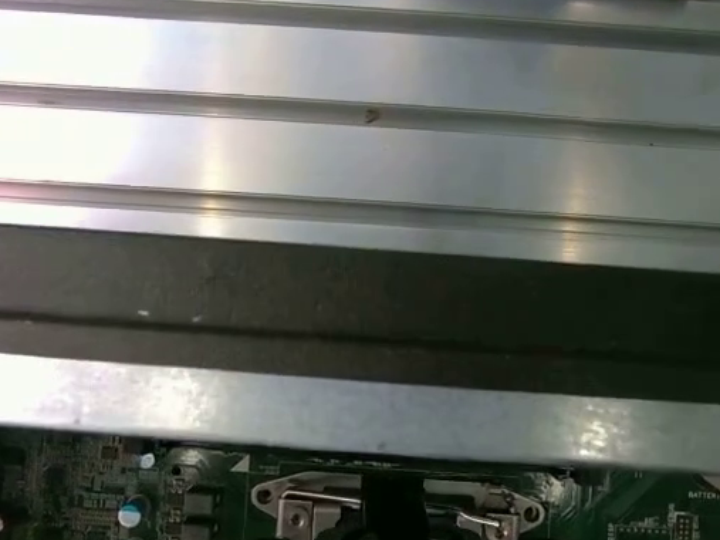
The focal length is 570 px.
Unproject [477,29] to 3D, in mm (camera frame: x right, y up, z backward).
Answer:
(48, 98, -232)

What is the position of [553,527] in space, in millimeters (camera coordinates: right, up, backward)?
(68, -91, -195)

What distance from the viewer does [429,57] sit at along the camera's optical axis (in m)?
0.231

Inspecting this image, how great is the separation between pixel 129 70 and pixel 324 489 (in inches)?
7.12

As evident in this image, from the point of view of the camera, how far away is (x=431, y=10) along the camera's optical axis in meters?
0.232

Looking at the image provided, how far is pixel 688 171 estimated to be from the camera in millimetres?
232

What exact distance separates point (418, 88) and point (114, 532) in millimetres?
202

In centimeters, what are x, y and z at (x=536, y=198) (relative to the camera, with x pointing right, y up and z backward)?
(7.2, 2.9, -23.0)

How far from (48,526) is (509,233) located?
204 mm

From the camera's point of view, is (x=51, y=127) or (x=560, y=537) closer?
(x=560, y=537)

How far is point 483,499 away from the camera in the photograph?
0.638 ft

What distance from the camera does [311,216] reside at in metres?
0.231

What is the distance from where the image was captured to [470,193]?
9.07 inches

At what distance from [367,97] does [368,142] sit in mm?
18

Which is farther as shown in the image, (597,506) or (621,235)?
(621,235)

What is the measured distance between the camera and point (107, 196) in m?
0.229

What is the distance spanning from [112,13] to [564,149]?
0.194 meters

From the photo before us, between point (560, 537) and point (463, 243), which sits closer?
point (560, 537)

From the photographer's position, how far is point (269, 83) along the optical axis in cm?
23.0

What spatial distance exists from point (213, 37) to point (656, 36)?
0.594ft

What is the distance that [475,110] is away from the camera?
0.230 metres
